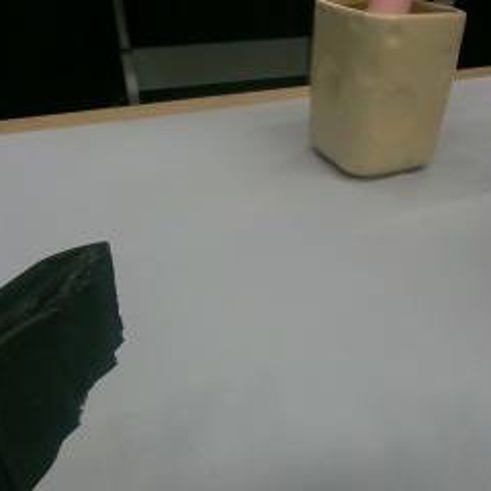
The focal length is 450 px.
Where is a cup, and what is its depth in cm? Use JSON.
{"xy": [383, 86], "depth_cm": 28.5}
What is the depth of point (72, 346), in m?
0.071
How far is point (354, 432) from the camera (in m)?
0.166
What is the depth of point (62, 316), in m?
0.068
